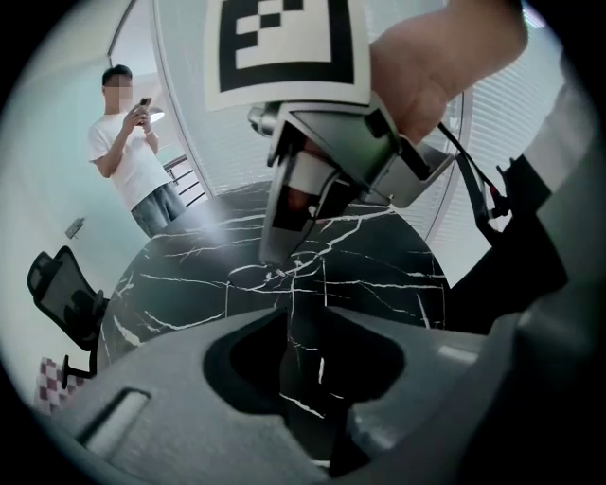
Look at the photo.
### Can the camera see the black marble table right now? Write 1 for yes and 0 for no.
1

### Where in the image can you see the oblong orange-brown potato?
I don't see the oblong orange-brown potato anywhere in the frame.

